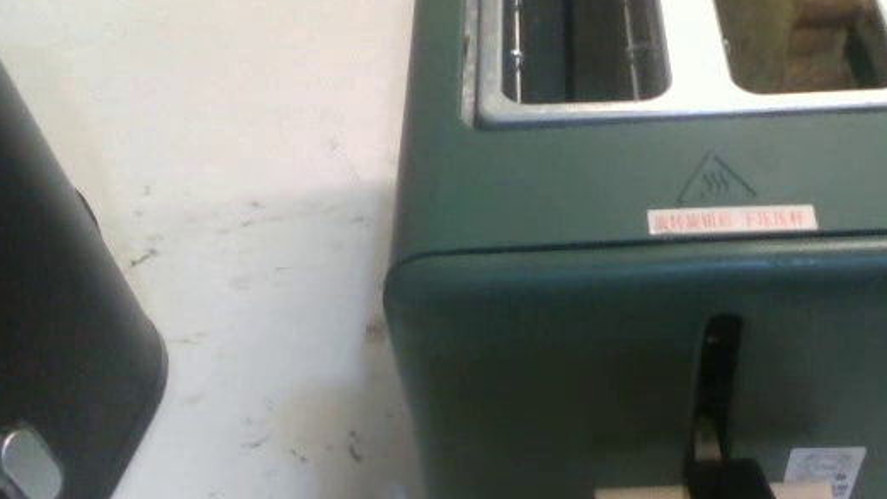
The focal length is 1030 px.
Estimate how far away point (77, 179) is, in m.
0.446
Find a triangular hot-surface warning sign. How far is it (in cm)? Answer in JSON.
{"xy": [726, 174], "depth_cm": 19.5}
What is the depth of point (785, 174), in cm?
19.5
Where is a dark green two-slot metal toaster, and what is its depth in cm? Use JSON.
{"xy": [709, 264], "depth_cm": 18.4}
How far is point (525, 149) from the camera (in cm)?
20.2
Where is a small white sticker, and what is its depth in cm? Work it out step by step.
Position in the image: (732, 218)
Endpoints: (647, 223), (816, 216)
Size in pixels = √((816 − 647)² + (223 − 216)²) = 169 px
Actual size ≈ 3.0 cm
Distance from the camera = focal length × actual size / size in pixels = 1030 × 3.0 / 169 = 18.3 cm
